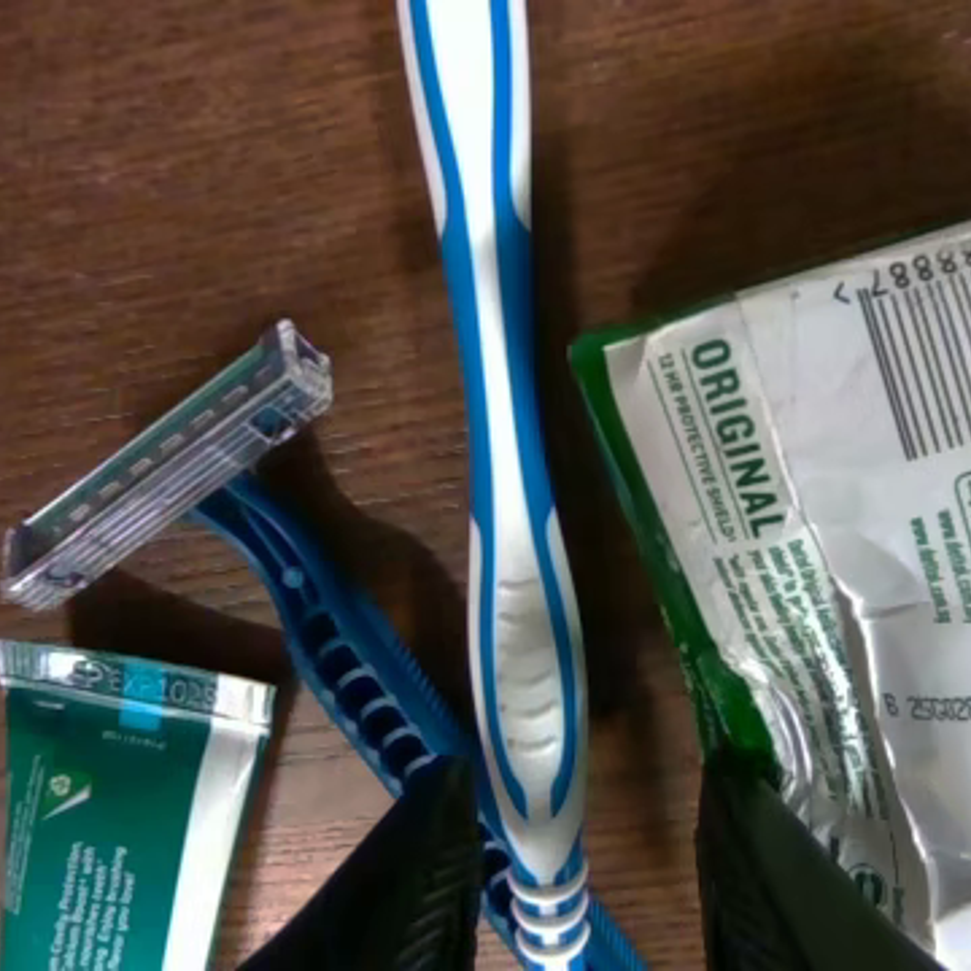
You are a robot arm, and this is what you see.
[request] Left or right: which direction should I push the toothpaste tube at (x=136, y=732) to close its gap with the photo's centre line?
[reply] right
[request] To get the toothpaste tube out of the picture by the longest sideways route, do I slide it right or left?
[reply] right
